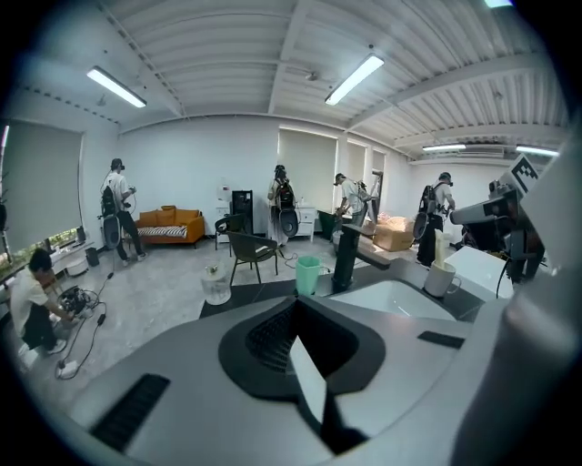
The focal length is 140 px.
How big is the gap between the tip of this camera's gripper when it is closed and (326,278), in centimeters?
35.5

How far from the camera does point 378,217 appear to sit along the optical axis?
324.6 centimetres

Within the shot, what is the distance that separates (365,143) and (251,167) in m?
3.125

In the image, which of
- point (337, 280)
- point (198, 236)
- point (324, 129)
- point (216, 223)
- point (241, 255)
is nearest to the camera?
point (337, 280)

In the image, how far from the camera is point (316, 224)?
3.236 metres

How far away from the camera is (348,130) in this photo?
2791 mm

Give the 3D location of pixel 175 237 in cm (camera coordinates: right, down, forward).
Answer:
(-204.7, 13.8, 201.2)

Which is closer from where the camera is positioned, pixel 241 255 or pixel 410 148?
pixel 241 255

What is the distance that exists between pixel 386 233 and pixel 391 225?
33.2 cm

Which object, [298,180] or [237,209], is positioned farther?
[298,180]

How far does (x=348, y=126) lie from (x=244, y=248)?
351.7 cm

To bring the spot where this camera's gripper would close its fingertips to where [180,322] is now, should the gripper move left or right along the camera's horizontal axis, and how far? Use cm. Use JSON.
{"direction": "left", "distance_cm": 96.1}

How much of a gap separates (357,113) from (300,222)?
2.700 metres

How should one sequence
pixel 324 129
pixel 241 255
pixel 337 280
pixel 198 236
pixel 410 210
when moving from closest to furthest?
1. pixel 337 280
2. pixel 241 255
3. pixel 198 236
4. pixel 324 129
5. pixel 410 210

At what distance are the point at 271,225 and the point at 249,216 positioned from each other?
0.463 m

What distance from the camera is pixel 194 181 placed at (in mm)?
2381

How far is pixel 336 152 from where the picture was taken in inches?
125.74

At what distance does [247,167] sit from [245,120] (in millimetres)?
1033

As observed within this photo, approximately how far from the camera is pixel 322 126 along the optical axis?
2.858 meters

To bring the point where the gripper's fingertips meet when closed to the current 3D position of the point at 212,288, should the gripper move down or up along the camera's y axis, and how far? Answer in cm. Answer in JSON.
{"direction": "down", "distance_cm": 8.5}

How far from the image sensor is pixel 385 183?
12.220 feet

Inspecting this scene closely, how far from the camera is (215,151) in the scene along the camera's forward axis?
236.5 centimetres

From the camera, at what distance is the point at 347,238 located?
37.2 centimetres

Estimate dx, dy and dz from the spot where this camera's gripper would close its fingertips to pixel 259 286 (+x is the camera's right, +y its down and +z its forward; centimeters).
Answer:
(-10.1, 11.2, 26.7)

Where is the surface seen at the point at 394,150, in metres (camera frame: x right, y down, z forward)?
(3.287, -2.529, 3.454)

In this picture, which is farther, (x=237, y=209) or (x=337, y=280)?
(x=237, y=209)

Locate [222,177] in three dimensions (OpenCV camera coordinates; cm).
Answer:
(-141.9, -105.3, 254.8)
